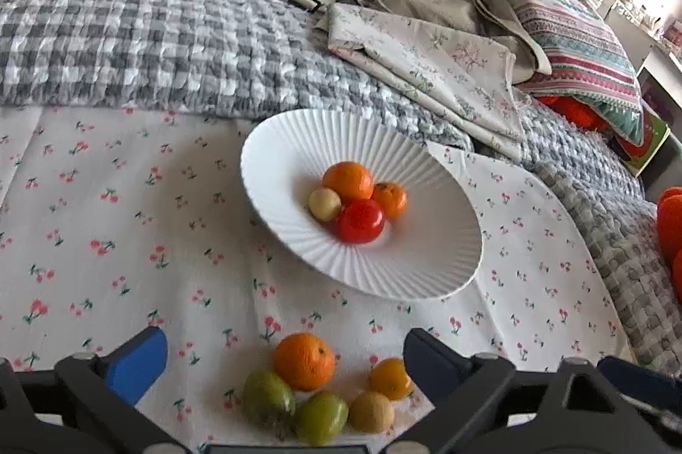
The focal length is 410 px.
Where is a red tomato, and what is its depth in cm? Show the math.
Location: (358, 220)
Edge pixels: (335, 224), (385, 220)
Size in the image = √((385 - 335)² + (224 - 220)²) = 50 px
True size ≈ 4.0 cm
Depth = focal length × true size / size in the image = 410 × 4.0 / 50 = 32.8 cm
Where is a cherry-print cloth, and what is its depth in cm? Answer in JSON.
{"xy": [13, 224], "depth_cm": 25.4}
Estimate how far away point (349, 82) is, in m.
0.436
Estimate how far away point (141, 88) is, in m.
0.356
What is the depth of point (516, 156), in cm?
48.8
